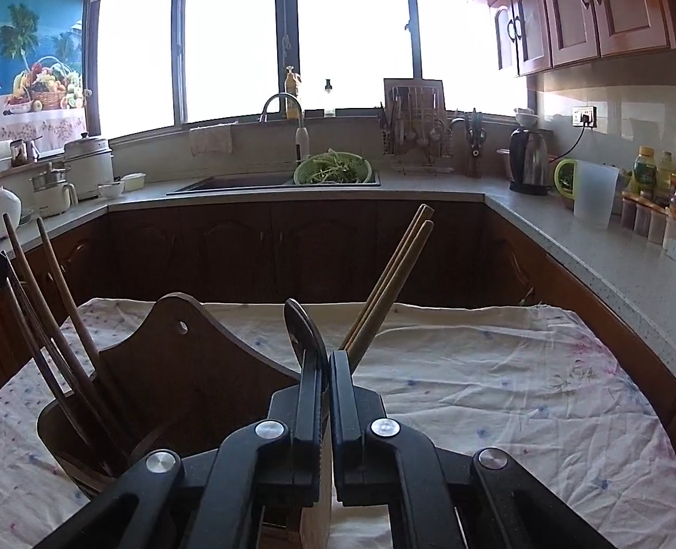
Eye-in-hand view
Which one is closer to the lens, pixel (379, 423) or pixel (211, 112), in this image? pixel (379, 423)
From the camera, how far is pixel (211, 478) (metres)? Just the number. 0.06
i need the depth for pixel (59, 145)
Report lengths in metres. Just the number. 1.46
How far does pixel (145, 276) lie from the point of view of this shot (metres)? Just the number. 1.29
Which object has the greater depth, pixel (252, 141) or pixel (315, 296)? pixel (252, 141)
Kindly provide the distance between pixel (252, 141) and pixel (145, 276). Report lengths in metres. Just the number. 0.80
Find the real distance, not the image one, between pixel (59, 145) and pixel (315, 296). Report lengths in metres. Just the number. 1.75
Distance, pixel (211, 478) to pixel (379, 423) (metres)? Just the number. 0.04
